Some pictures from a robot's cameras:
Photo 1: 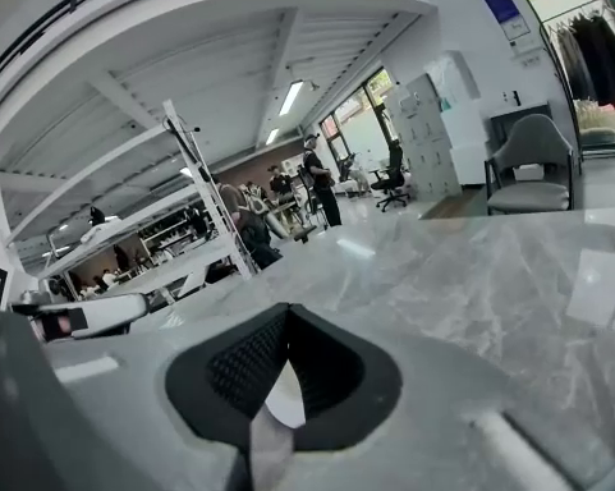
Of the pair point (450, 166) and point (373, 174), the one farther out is point (373, 174).
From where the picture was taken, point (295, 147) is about 4.32 m away.
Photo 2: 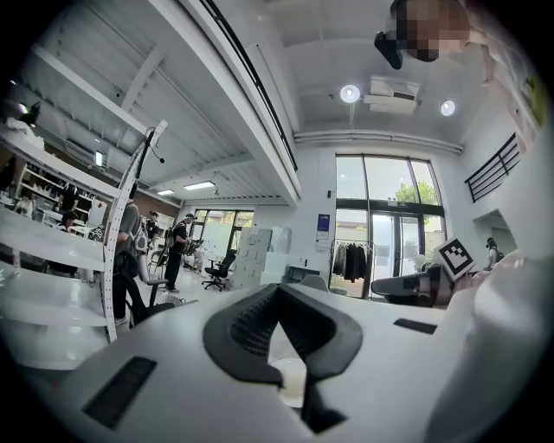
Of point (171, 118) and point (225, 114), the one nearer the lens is point (225, 114).
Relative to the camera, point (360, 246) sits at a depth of 2.73 m.
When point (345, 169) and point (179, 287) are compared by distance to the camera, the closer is point (179, 287).
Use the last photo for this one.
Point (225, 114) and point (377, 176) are 4.25 m apart.
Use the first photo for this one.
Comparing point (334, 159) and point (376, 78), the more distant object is point (334, 159).
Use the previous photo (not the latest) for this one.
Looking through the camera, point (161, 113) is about 1.85 m away.
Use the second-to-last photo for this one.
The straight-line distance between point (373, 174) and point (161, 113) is 4.01 m.
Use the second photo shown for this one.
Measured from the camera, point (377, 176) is 3.32 m away.
